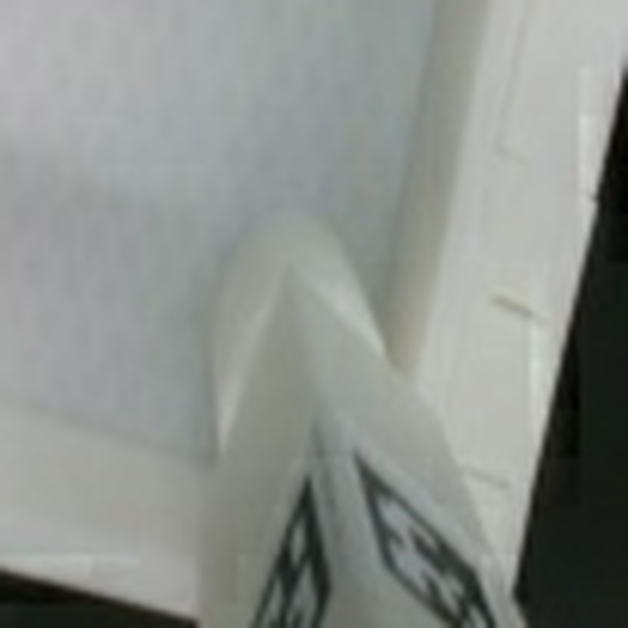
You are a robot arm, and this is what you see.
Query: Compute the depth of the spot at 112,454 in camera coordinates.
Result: 7.7 in, roughly.
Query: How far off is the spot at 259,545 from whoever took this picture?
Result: Depth: 5.3 in.
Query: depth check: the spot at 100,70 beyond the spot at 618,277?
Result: No
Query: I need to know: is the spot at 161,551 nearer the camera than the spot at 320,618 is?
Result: No
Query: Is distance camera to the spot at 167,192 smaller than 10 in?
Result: Yes
